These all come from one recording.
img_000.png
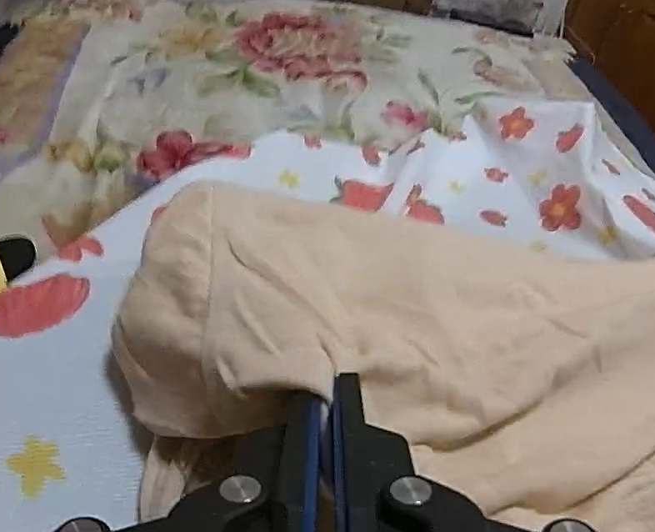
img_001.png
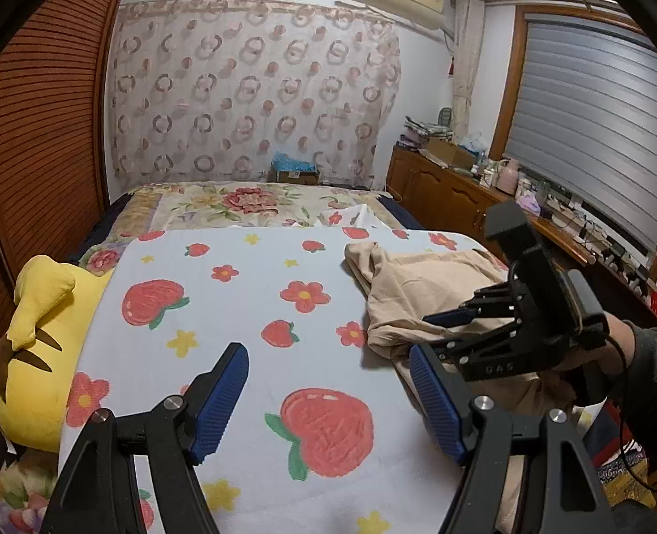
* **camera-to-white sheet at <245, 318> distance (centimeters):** 26
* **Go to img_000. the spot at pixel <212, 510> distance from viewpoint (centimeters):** 7
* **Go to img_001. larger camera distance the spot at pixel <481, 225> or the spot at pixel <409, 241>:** spot at pixel <481, 225>
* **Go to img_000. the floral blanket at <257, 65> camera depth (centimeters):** 86
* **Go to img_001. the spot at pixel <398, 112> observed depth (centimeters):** 199
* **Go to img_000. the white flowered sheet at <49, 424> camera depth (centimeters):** 15
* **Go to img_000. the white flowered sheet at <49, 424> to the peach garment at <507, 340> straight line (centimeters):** 16
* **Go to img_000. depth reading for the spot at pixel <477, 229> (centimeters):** 56
